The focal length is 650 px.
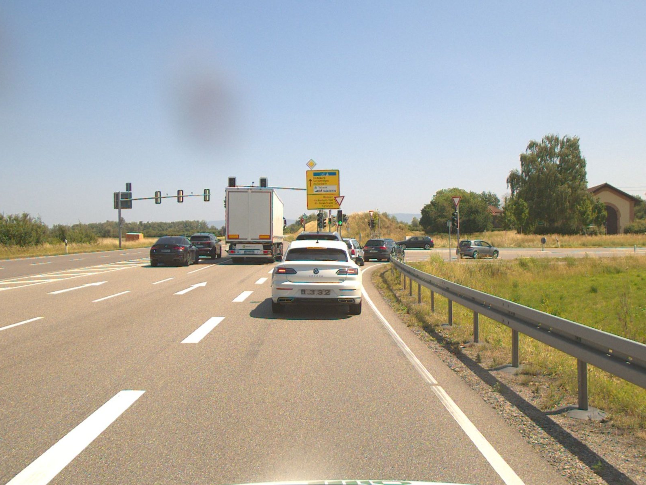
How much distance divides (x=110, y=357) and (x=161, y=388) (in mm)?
1970

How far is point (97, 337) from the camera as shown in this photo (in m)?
9.86

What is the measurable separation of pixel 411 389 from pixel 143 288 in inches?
547

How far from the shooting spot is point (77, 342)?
31.4 ft

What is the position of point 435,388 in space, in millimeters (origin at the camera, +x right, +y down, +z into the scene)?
(1151, 1414, 6656)

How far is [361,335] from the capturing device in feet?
33.5

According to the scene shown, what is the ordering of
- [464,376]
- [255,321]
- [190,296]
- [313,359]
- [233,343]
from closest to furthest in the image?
[464,376]
[313,359]
[233,343]
[255,321]
[190,296]

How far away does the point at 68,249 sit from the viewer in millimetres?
52257

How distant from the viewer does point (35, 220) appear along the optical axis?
5594 cm

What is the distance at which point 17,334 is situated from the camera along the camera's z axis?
10.2 meters

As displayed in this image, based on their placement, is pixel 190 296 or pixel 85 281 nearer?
pixel 190 296

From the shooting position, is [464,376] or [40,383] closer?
[40,383]

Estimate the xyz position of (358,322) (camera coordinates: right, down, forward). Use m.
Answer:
(0.65, 1.39, 11.87)

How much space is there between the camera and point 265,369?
7.68m

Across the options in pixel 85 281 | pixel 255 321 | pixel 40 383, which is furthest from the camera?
pixel 85 281

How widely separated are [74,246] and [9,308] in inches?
1907

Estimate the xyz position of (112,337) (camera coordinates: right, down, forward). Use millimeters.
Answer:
(-3192, 1365, 9898)

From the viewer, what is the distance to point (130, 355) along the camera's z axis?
8.34 m

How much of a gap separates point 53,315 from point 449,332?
762 centimetres

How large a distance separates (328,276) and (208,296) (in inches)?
216

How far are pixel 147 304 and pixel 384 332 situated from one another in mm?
6440

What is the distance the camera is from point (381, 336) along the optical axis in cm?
1021

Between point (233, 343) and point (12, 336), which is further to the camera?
point (12, 336)
